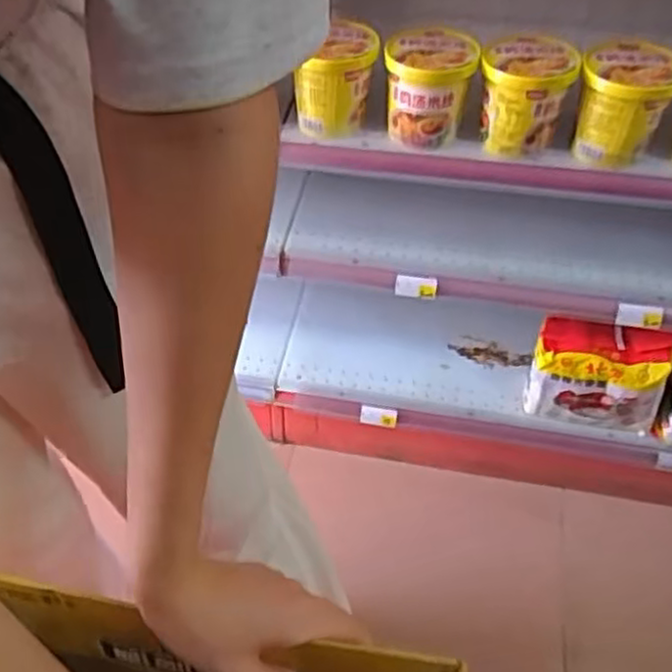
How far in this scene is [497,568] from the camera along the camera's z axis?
1176 mm

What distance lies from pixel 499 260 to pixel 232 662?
2.798ft

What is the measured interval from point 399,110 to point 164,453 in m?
0.693

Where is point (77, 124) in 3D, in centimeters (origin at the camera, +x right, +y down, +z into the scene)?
(-15.5, -12.3, 43.1)

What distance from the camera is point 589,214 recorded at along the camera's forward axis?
111.0 cm

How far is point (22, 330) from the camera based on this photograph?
0.465m

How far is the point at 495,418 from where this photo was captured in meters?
1.210

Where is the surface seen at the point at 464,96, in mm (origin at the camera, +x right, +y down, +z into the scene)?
(154, -292, 938)

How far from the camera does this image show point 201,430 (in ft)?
1.132

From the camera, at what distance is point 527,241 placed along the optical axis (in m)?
1.126

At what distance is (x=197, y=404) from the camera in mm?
337

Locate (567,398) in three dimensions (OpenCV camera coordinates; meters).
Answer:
(0.356, 0.104, 1.148)

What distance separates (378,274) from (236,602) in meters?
0.772

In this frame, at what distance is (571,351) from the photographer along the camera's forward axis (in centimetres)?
112.1

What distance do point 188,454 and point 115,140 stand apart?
0.148 metres

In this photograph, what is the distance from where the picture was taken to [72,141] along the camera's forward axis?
16.90 inches
